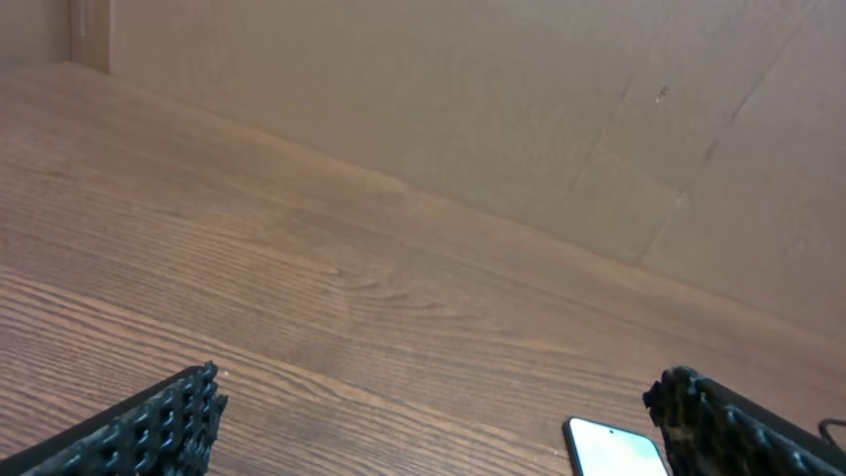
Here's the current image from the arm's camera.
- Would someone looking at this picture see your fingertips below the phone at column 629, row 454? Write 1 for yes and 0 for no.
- 0
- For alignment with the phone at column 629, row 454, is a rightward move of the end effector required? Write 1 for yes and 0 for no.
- 1
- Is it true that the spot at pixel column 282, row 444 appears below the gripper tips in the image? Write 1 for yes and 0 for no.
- 1
